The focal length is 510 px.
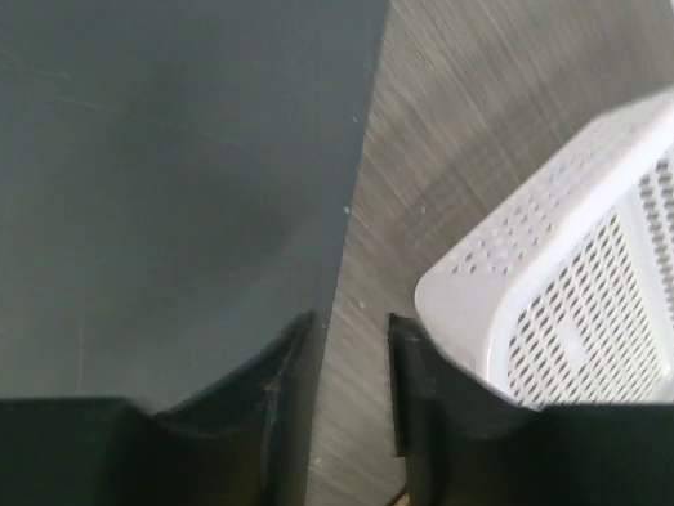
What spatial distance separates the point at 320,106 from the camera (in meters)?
0.23

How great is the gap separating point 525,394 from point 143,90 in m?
0.31

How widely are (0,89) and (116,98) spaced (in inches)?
1.30

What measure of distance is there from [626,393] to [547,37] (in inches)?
12.24

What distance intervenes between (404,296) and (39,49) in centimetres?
20.1

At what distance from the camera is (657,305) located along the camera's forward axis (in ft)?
1.35

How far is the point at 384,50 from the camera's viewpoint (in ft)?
0.84

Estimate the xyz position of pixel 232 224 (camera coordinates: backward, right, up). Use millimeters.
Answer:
(-216, -44, 12)

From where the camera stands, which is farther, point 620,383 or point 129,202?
point 620,383

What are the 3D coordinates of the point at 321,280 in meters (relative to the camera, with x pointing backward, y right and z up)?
(-0.258, -0.008, -0.014)

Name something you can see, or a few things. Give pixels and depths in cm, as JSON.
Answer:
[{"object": "white perforated plastic basket", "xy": [621, 254], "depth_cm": 38.4}]

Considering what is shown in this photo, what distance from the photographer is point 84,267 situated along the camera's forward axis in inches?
7.21

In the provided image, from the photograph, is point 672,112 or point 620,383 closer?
point 672,112

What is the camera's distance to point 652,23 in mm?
356

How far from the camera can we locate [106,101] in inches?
6.96

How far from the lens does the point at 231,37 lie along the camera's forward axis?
196 mm

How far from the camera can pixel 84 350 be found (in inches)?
7.39

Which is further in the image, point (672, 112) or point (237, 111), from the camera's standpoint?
point (672, 112)
